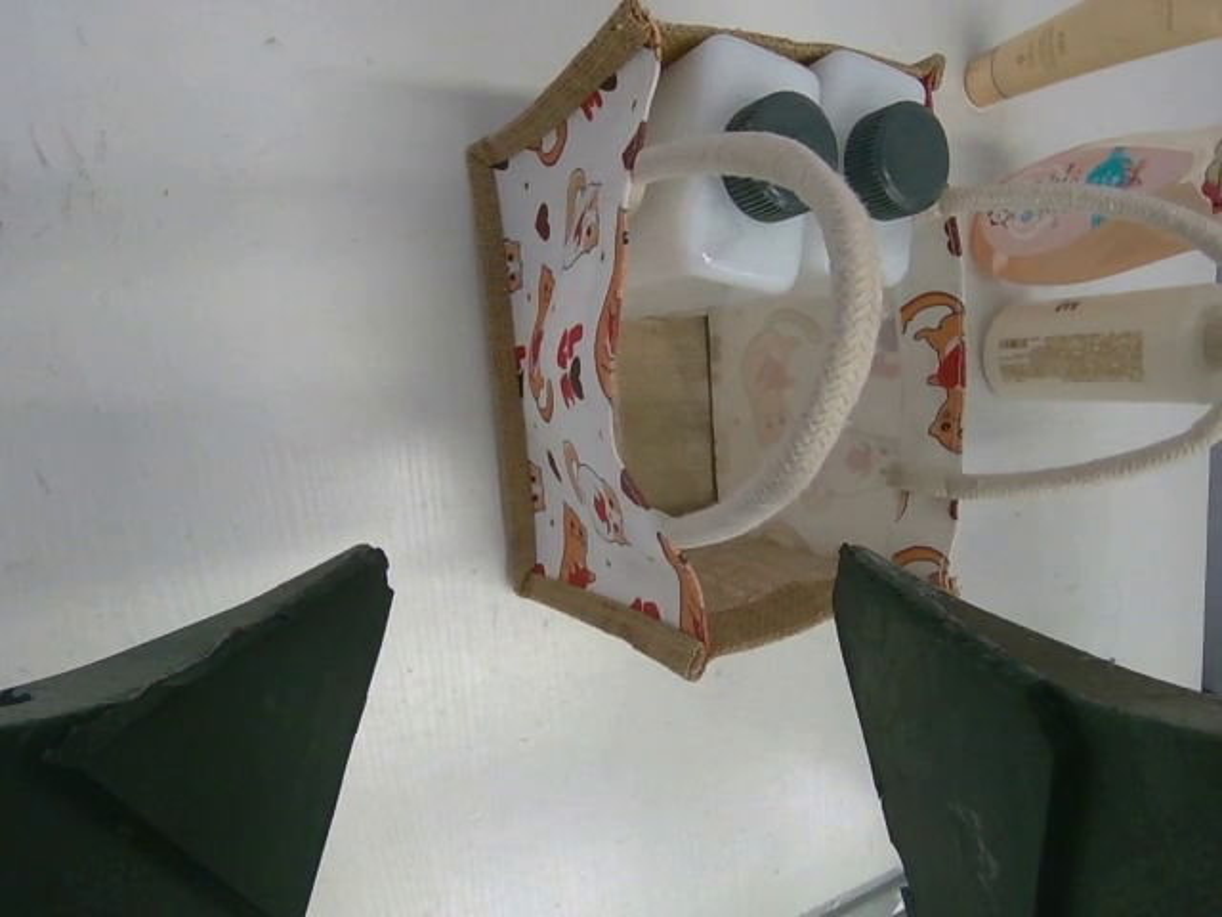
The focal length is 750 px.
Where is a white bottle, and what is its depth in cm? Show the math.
Position in the image: (1142, 344)
Edges: (1102, 297), (1102, 400)
Apparent size = 400 − 297 = 103 px
Actual size ≈ 6.3 cm
Depth = focal length × actual size / apparent size = 750 × 6.3 / 103 = 45.9 cm
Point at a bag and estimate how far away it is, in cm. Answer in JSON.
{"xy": [600, 396], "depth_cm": 24.3}
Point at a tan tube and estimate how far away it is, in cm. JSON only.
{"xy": [1093, 37], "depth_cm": 42.4}
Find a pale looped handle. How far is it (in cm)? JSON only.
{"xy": [770, 157], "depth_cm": 16.5}
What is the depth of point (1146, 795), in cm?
6.1
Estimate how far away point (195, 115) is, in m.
0.301
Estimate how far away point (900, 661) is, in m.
0.113
